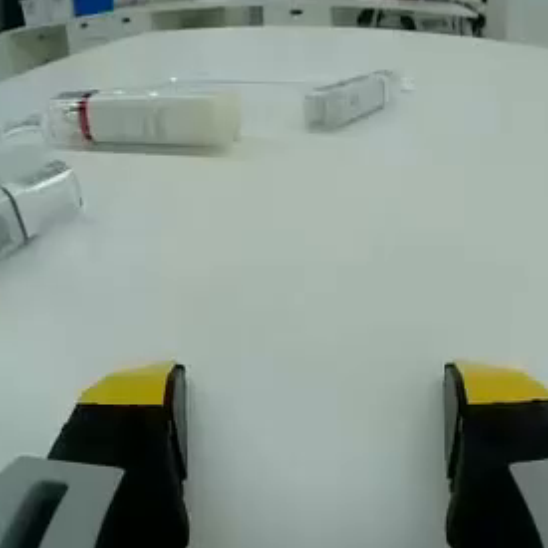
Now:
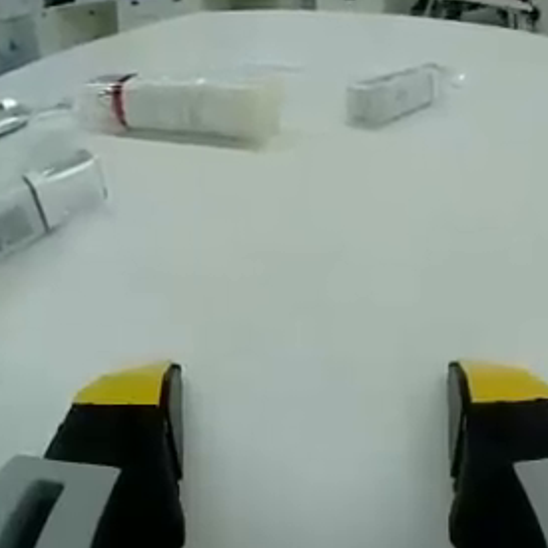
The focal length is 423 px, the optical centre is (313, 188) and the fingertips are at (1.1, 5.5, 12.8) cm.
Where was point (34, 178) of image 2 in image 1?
[13, 189]
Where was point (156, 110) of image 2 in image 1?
[122, 123]
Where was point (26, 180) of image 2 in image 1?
[5, 191]
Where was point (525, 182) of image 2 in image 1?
[478, 182]
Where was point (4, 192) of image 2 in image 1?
out of view
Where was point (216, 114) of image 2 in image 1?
[180, 125]
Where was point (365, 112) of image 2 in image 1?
[322, 117]
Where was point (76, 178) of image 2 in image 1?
[53, 188]
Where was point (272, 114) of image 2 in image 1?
[234, 123]
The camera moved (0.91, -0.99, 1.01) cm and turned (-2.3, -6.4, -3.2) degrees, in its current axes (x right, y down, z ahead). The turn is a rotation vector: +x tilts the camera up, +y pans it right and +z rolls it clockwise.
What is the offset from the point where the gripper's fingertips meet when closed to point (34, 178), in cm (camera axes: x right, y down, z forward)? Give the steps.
In image 1: (13, 189)
Lens distortion: too large to triangulate
Depth: about 19.3 cm
Right of the camera: about -15.1 cm
Down from the camera: about -0.5 cm
From the fingertips = (right, down, depth) - fingertips = (-15.1, -0.5, 19.3) - (1.1, 5.5, 12.8) = (-16.2, -6.0, 6.5) cm
Between the fingers? no
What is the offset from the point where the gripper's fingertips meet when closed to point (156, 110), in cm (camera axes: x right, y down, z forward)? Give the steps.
In image 1: (122, 123)
Lens distortion: too large to triangulate
Depth: about 29.0 cm
Right of the camera: about -11.4 cm
Down from the camera: about -5.7 cm
From the fingertips = (right, down, depth) - fingertips = (-11.4, -5.7, 29.0) - (1.1, 5.5, 12.8) = (-12.5, -11.2, 16.2) cm
Between the fingers? no
